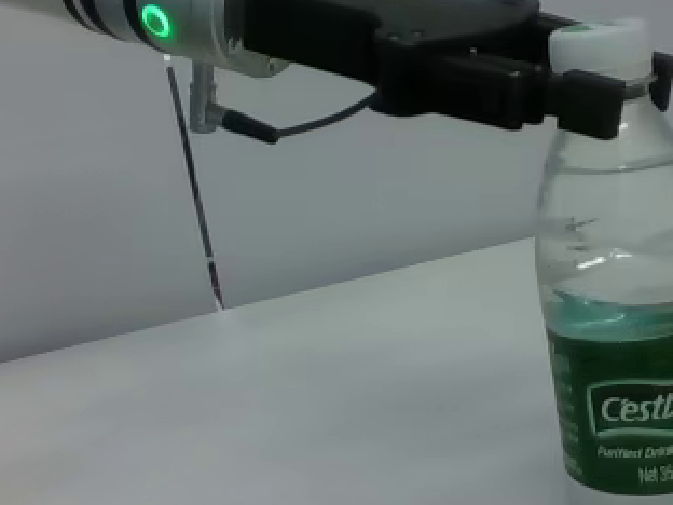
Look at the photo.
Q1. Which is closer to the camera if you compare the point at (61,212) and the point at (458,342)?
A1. the point at (458,342)

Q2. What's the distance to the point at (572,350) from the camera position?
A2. 0.421 m

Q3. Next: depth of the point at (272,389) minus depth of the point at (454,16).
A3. 0.283 m

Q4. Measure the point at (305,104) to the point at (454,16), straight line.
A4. 0.461 m

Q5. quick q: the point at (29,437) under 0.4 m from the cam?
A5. no

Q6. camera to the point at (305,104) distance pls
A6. 0.874 m

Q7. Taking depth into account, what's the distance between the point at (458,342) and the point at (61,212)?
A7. 0.295 m

